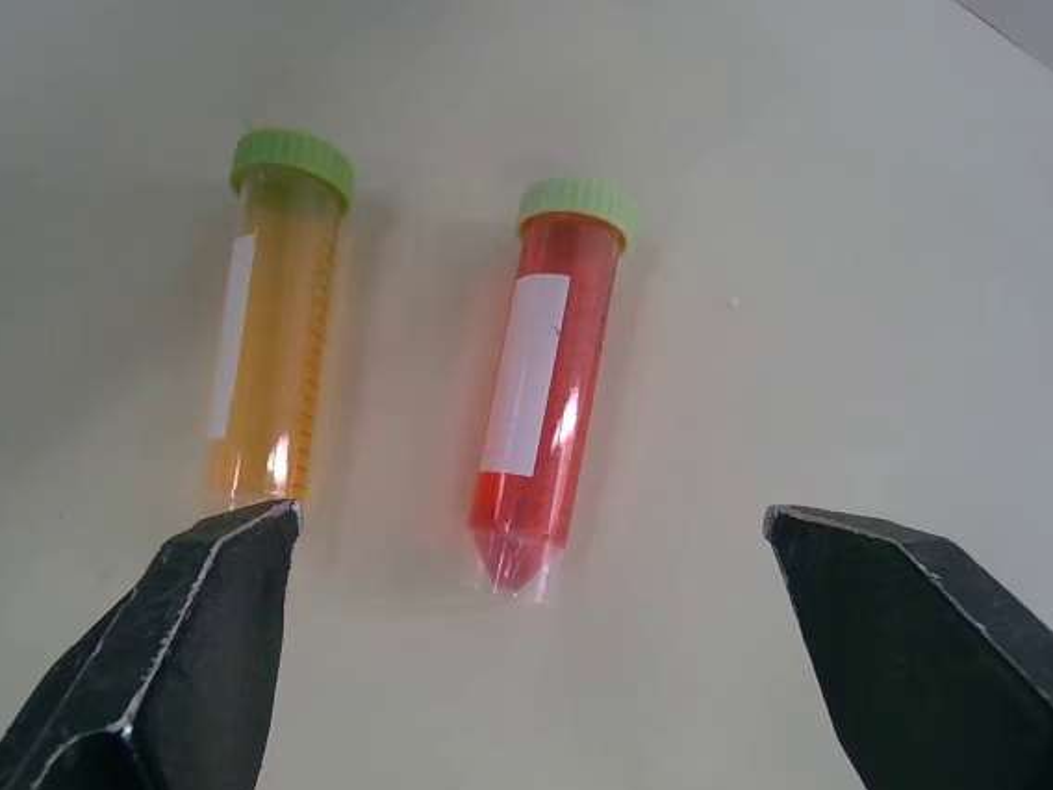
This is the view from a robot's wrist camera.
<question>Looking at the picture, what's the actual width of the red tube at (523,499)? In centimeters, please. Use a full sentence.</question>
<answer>From the image, the width of the red tube at (523,499) is estimated at 2.7 cm.</answer>
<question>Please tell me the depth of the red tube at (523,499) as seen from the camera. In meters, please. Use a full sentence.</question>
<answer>From the lens, the red tube at (523,499) is about 0.194 m away.</answer>
